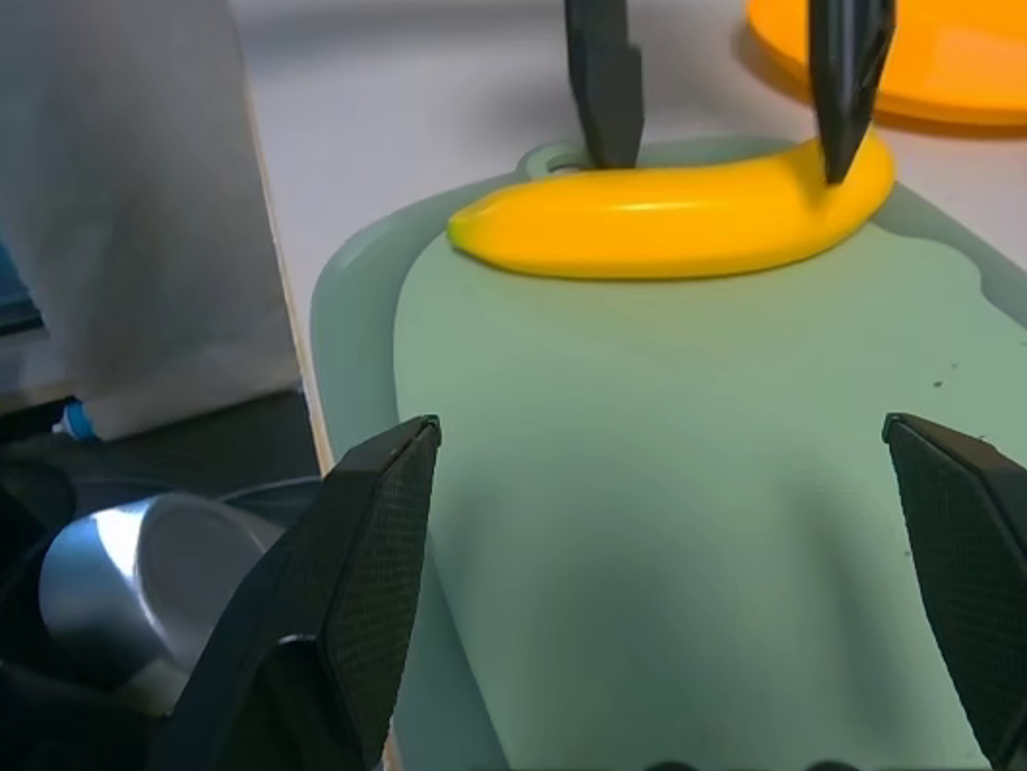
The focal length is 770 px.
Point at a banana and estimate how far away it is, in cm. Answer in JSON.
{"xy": [754, 214], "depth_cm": 24.3}
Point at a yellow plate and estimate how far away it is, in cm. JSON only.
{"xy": [1004, 39], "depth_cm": 38.5}
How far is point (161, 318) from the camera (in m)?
1.339
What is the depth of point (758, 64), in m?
0.383
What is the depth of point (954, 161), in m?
0.316
